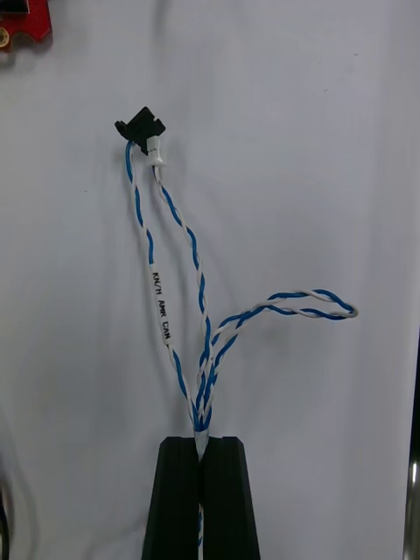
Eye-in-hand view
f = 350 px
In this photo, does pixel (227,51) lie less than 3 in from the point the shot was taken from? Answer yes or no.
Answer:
No
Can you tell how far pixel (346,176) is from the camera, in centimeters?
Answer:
Approximately 11.4 cm.
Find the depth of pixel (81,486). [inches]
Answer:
Close to 4.5 in.
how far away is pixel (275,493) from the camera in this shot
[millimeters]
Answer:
Somewhere near 120 mm.
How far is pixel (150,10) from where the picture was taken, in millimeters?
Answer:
Around 106 mm.
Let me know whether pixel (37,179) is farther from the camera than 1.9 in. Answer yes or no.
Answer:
Yes
